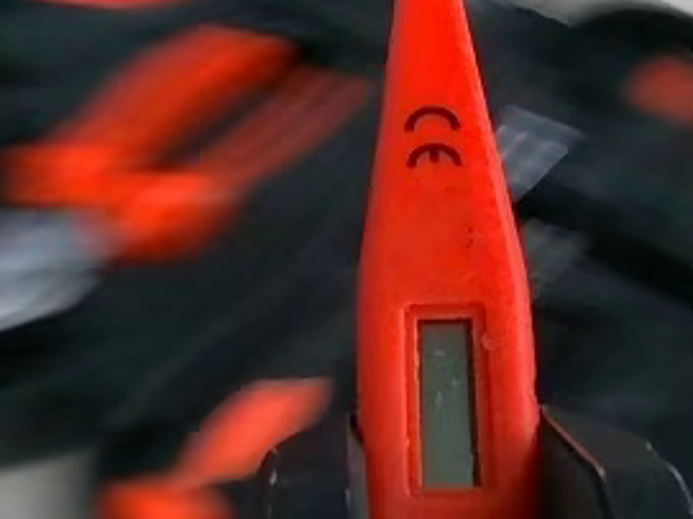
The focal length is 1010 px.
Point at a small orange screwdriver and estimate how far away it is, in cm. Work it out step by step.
Pixel: (443, 364)
Endpoints: (360, 388), (533, 382)
Span in the image = √((533 − 360)² + (388 − 382)²) = 173 px
Physical span ≈ 1.6 cm
Depth = focal length × physical span ÷ span in the image = 1010 × 1.6 ÷ 173 = 9.3 cm
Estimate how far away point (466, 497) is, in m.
0.086
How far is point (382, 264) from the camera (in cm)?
9.7
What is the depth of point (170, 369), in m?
0.203
